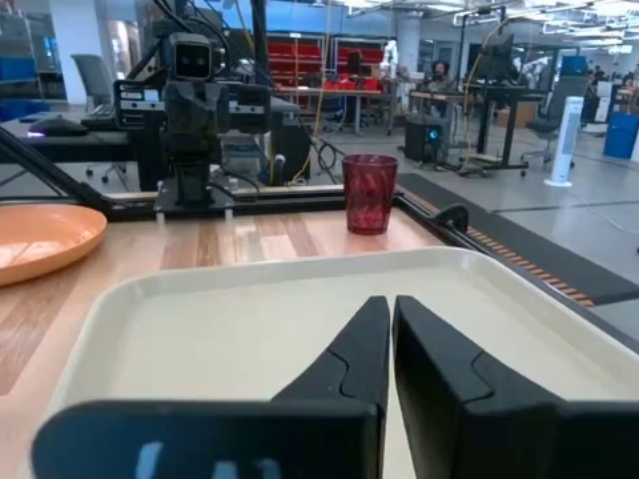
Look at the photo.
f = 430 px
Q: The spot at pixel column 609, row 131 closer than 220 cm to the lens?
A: No
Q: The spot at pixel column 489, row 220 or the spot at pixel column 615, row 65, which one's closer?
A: The spot at pixel column 489, row 220
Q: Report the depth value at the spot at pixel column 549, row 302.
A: 44 cm
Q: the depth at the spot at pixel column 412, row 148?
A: 475 cm
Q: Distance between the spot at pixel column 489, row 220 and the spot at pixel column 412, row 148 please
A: 172 cm
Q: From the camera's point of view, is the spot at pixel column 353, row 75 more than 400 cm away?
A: Yes
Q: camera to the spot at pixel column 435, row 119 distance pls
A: 449 cm
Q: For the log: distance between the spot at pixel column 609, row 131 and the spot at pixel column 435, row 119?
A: 232 cm
